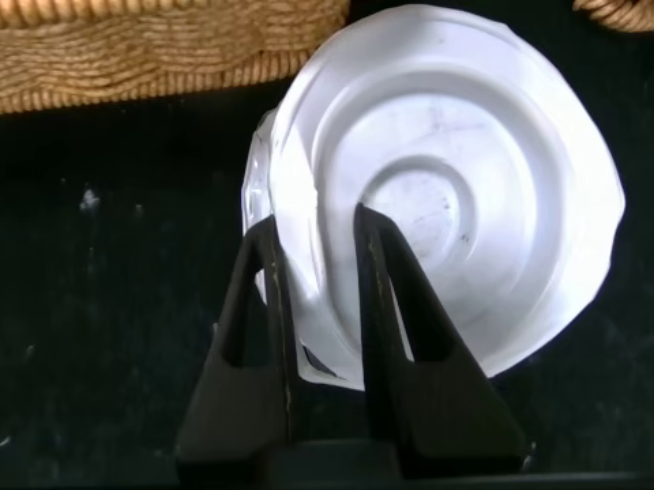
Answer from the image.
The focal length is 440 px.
What's the distance to point (3, 120) from the camera position? No need to be exact. Tell me briefly. About 12 centimetres.
how far apart point (3, 120) and point (585, 100)
No need to be exact. Tell me briefly. Close to 19 centimetres.
If you stretched a string from point (83, 115) straight to point (11, 121), how long would it be? No need to be exact. Tell me briefly. About 2 centimetres apart.
Does the gap between the lens and point (51, 147) exceed 29 centimetres? (Y/N) N
Estimate how far from the lens point (585, 100) is. No need to be exact. Tell me briefly. 15 centimetres.
Distance from point (51, 147) to point (210, 193)? No need to be exact. Tell me briefly. roughly 5 centimetres
Depth estimate for point (89, 135), please. No need to be exact. Answer in a sentence. It's about 13 centimetres away.
